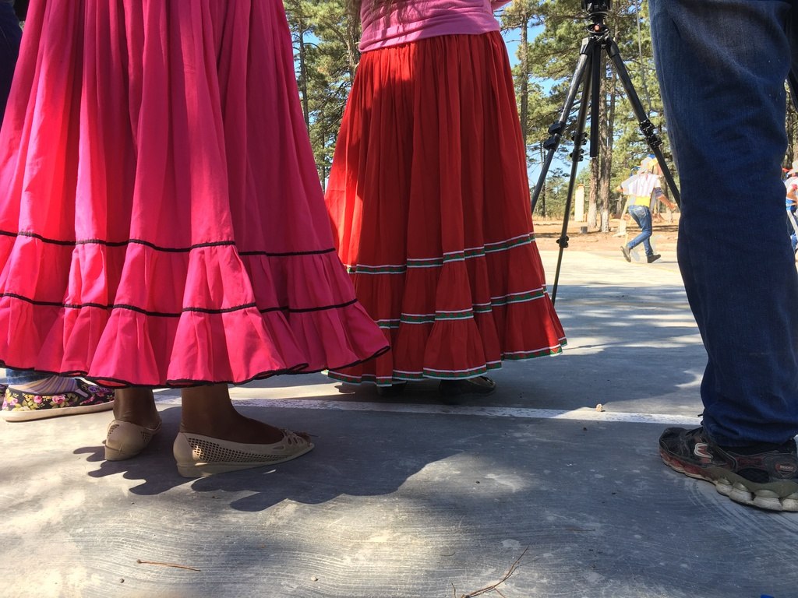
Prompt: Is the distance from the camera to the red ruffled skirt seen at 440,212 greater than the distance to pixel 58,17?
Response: yep

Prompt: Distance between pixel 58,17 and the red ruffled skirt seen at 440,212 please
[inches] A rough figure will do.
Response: 37

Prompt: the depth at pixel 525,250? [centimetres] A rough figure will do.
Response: 215

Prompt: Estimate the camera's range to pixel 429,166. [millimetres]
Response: 2177

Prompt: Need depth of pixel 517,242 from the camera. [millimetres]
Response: 2149

